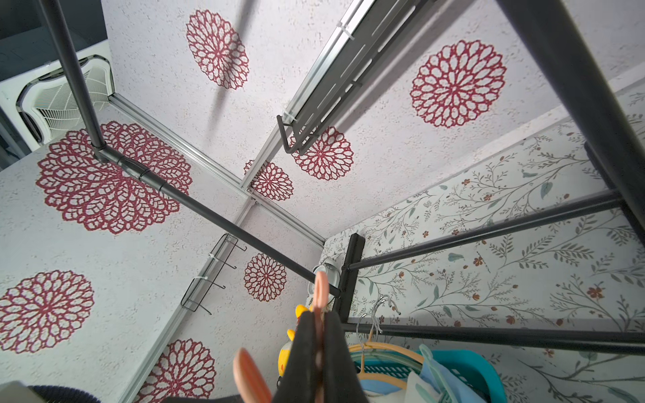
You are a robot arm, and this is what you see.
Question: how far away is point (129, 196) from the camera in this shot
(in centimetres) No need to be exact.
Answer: About 72 cm

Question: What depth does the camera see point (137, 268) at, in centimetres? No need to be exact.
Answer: About 67 cm

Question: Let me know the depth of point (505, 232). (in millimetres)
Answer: About 367 mm

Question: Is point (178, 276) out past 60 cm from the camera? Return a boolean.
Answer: True

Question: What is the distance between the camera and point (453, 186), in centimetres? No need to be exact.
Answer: About 56 cm

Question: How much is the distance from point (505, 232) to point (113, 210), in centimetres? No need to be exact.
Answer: About 99 cm

